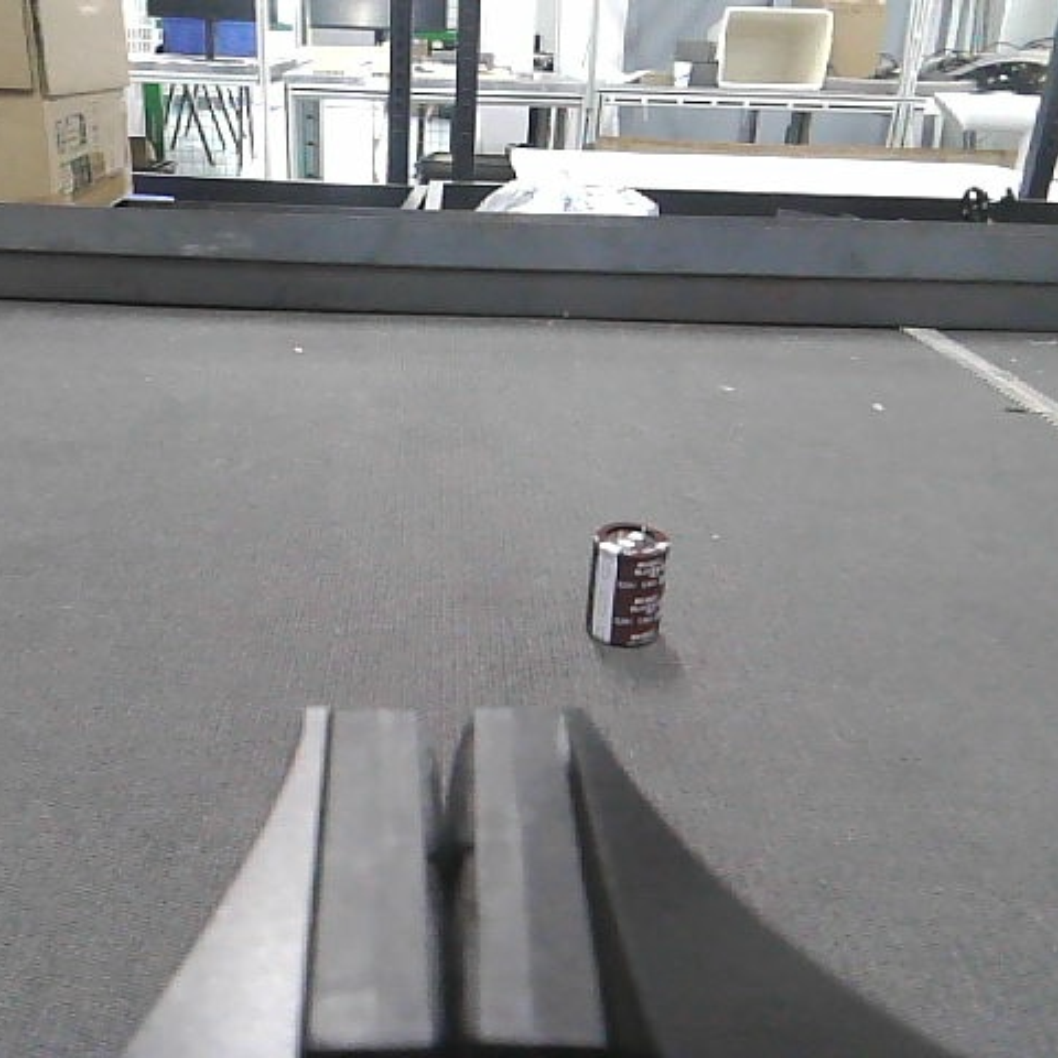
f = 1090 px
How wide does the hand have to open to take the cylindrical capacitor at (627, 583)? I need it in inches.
Best guess: 1.2 inches.
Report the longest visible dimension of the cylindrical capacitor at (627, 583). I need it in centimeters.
Looks like 5.1 centimeters.
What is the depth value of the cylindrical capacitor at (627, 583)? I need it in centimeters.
That's 42.7 centimeters.
